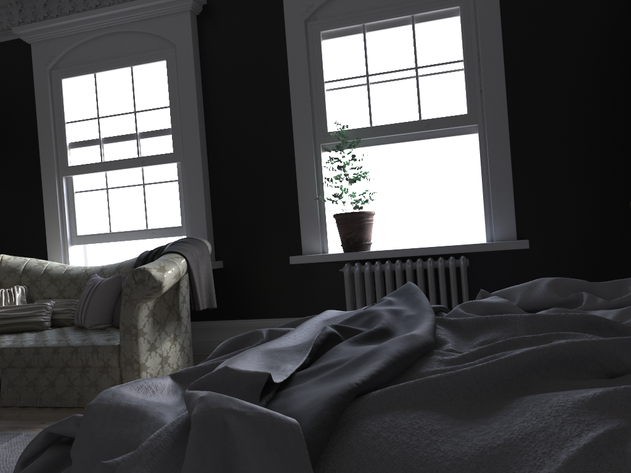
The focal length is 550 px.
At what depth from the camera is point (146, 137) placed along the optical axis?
213 inches

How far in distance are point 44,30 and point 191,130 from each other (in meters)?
1.95

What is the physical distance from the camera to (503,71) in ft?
14.7

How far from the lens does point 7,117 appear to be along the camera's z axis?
235 inches

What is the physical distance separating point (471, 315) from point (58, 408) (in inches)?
123

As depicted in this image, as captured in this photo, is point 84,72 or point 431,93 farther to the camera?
point 84,72

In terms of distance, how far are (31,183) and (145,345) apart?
3.18 metres

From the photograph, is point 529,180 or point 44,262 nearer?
point 529,180

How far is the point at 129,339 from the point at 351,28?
3228 millimetres

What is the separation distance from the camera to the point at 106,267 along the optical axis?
5.01 m

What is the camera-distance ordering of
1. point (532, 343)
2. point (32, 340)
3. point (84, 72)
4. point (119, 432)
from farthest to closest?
point (84, 72) → point (32, 340) → point (532, 343) → point (119, 432)

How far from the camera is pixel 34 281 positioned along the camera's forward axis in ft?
16.6

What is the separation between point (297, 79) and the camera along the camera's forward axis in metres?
4.94

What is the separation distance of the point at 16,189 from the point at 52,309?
198 centimetres

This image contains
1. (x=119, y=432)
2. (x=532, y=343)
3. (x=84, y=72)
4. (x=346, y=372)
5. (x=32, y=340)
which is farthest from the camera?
(x=84, y=72)

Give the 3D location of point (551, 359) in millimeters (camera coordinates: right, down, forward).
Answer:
(525, 249, 1214)

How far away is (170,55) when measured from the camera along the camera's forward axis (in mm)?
5296

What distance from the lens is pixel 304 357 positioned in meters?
1.43

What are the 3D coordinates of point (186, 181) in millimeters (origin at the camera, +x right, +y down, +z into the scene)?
(-1242, -630, 5257)

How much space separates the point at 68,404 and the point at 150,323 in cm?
80

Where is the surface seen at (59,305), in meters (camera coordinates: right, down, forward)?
(-2.25, 0.51, 4.81)

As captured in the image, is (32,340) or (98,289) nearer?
(32,340)

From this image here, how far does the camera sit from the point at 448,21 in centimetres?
462
